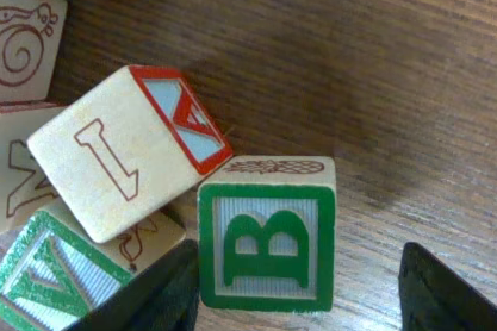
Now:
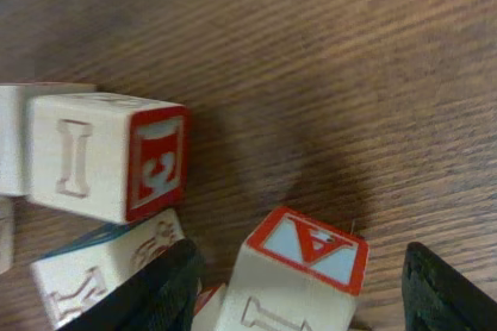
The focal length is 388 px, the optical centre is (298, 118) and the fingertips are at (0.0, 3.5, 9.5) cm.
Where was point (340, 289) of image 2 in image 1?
[190, 162]
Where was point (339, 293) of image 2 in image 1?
[187, 164]
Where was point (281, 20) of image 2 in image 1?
out of view
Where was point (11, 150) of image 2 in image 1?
out of view
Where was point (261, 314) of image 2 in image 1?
[99, 141]
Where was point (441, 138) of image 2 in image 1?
[354, 105]
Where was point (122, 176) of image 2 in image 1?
out of view
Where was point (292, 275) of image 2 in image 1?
[154, 124]
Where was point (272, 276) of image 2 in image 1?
[133, 113]
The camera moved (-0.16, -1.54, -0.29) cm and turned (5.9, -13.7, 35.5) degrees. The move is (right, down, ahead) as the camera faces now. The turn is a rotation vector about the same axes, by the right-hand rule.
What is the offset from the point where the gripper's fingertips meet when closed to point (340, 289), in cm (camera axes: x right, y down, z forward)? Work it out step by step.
In image 1: (190, 162)
Lens distortion: small
Corrected for the turn = (190, 162) rotated by (-5.9, 13.7, -35.5) degrees = (335, 226)
Parallax in y = 226 - 289 = -63 px
Pixels from centre = 226 - 118 = 108 px
Depth = (focal length * move down - pixels from centre * move ahead) / parallax = (388 * (-1.54) - 108 * (-0.29)) / (-63) = (-597.52 - (-31.32)) / (-63) = -566.2 / (-63) = 9.0 cm
Right of the camera = (x - centre x) * depth / focal length = (340 - 298) * 9.0 / 388 = 1.0 cm
Down from the camera = (y - centre y) * depth / focal length = (289 - 118) * 9.0 / 388 = 4.0 cm
Offset = (right, down, depth) - fingertips = (1.0, 4.0, 9.0) - (0.0, 3.5, 9.5) = (1.0, 0.5, -0.5) cm
Between the fingers? yes
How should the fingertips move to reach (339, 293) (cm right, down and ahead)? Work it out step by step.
In image 1: (187, 164)
Lens distortion: small
Corrected for the turn = (187, 164) rotated by (-5.9, 13.7, -35.5) degrees = (334, 229)
Parallax in y = 229 - 293 = -64 px
Pixels from centre = 229 - 118 = 111 px
Depth = (focal length * move down - pixels from centre * move ahead) / parallax = (388 * (-1.54) - 111 * (-0.29)) / (-64) = (-597.52 - (-32.19)) / (-64) = -565.33 / (-64) = 8.8 cm
Right of the camera = (x - centre x) * depth / focal length = (339 - 298) * 8.8 / 388 = 0.9 cm
Down from the camera = (y - centre y) * depth / focal length = (293 - 118) * 8.8 / 388 = 4.0 cm
Offset = (right, down, depth) - fingertips = (0.9, 4.0, 8.8) - (0.0, 3.5, 9.5) = (0.9, 0.5, -0.7) cm
Between the fingers? yes
